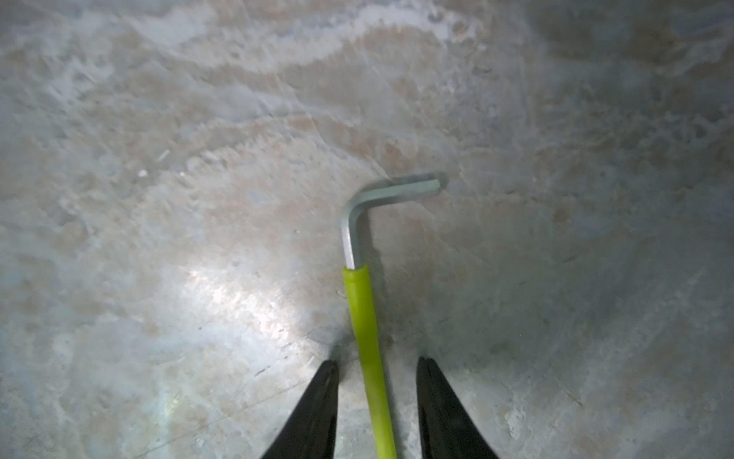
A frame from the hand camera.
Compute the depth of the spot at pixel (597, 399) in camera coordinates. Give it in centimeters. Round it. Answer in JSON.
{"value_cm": 11}
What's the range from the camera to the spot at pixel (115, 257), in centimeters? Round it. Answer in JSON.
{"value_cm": 8}
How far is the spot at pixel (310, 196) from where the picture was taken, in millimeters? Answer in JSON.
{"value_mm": 79}
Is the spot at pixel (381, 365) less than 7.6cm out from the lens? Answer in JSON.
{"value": false}
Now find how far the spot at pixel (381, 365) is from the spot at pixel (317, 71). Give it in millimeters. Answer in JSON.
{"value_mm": 93}
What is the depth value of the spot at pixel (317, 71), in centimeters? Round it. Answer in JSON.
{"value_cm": 7}
